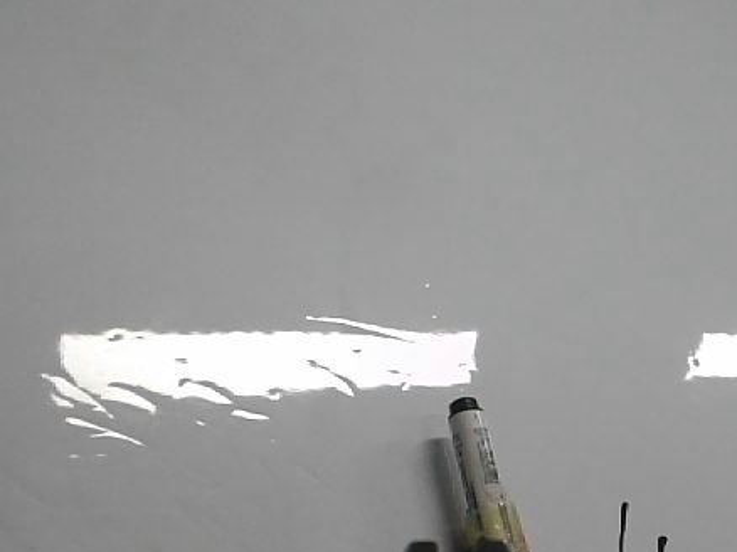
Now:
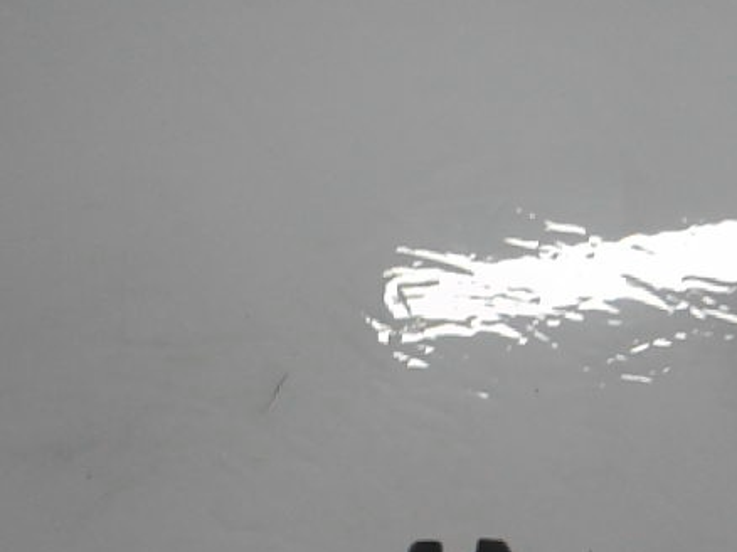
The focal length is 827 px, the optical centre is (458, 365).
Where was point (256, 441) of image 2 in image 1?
out of view
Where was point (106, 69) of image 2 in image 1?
out of view
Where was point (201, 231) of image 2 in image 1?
out of view
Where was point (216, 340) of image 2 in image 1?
out of view
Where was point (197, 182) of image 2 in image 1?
out of view
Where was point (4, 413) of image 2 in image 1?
out of view
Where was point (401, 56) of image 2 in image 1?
[108, 206]
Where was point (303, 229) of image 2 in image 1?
out of view
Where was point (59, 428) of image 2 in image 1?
out of view
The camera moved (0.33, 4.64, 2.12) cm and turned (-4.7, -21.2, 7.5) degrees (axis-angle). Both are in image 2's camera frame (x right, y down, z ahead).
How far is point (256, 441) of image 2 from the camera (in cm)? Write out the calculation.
In image 1: out of view, so can't triangulate
Depth by eye ~ 28.4 cm
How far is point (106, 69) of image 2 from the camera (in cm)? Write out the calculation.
In image 1: out of view, so can't triangulate
Depth by eye ~ 34.8 cm
